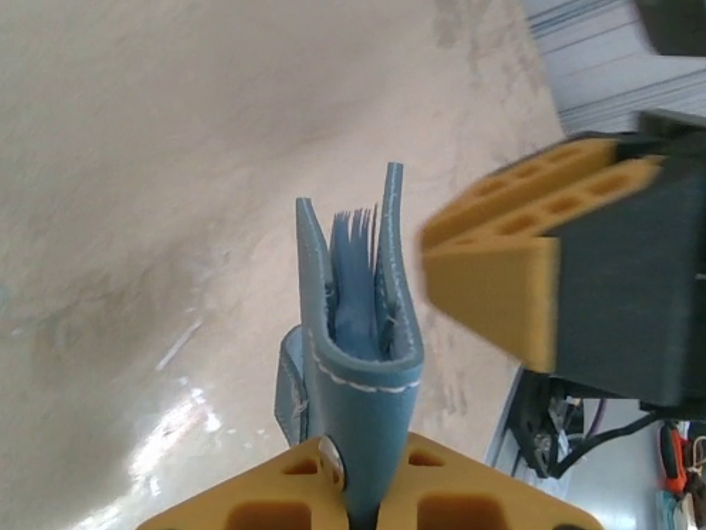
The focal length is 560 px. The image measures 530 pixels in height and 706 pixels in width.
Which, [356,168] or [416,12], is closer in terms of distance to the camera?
[356,168]

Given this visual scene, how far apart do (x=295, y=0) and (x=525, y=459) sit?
35.5 centimetres

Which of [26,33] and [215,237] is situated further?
[215,237]

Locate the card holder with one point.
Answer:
[365,349]

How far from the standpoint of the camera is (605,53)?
1.986 feet

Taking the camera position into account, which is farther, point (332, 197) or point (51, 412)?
point (332, 197)

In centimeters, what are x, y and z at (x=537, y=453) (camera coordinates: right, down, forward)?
(13.9, 14.2, 41.8)

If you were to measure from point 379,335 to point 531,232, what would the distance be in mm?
67

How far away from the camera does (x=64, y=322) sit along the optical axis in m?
0.17

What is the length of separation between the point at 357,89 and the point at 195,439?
20.3cm

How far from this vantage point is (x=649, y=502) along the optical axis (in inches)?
27.87

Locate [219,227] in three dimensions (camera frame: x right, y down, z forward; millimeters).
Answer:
(-53, -15, 221)

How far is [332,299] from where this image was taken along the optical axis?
82 mm

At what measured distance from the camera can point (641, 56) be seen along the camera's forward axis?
59.2cm

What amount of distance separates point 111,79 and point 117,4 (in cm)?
2.9

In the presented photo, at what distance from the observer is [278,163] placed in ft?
0.83

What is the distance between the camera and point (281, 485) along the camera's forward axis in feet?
0.25

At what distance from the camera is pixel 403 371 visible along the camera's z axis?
0.201 feet
